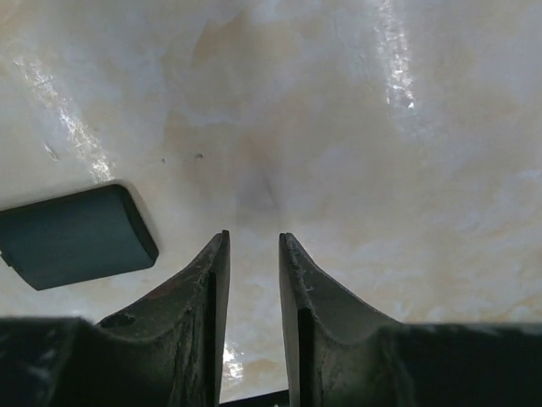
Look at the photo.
Looking at this picture, how long is the small black cover? Answer: about 60 millimetres
camera to the small black cover distance pls Answer: about 156 millimetres
